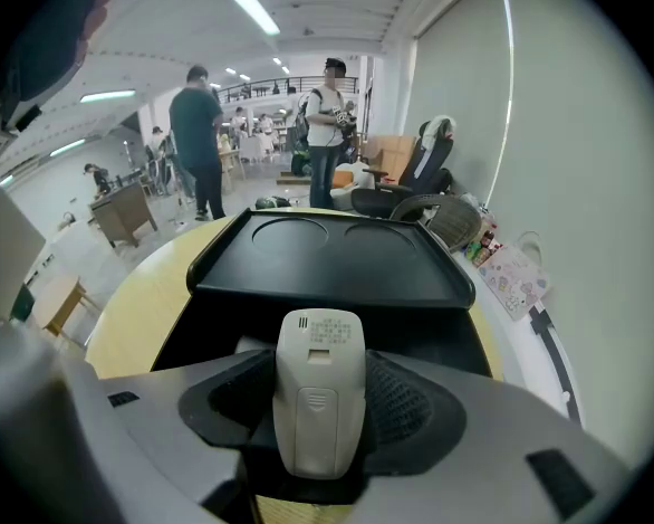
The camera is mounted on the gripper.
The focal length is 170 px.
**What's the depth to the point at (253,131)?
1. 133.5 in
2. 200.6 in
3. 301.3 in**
1. 133.5 in

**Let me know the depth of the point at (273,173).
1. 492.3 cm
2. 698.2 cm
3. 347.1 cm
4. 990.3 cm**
3. 347.1 cm

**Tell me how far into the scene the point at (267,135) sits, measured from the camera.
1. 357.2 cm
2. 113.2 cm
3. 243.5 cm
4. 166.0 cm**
1. 357.2 cm

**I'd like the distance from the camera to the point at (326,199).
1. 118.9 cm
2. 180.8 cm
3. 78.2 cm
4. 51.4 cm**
2. 180.8 cm

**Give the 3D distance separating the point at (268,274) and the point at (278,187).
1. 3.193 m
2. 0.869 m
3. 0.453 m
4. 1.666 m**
1. 3.193 m

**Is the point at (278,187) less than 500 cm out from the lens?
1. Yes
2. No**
1. Yes

